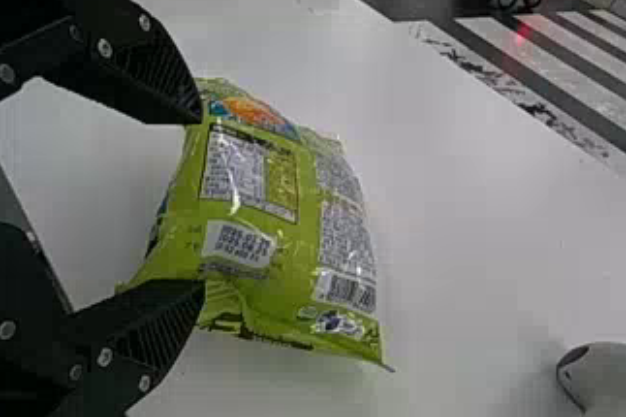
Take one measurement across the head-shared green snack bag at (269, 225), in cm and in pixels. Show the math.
Physical size ≈ 13.1 cm
Opposite edges: (170, 188), (375, 265)
Apparent size = sqrt((375 - 170)^2 + (265 - 188)^2) = 219 px
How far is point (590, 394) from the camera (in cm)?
27.4
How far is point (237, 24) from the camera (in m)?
0.57
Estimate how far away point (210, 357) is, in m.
0.24
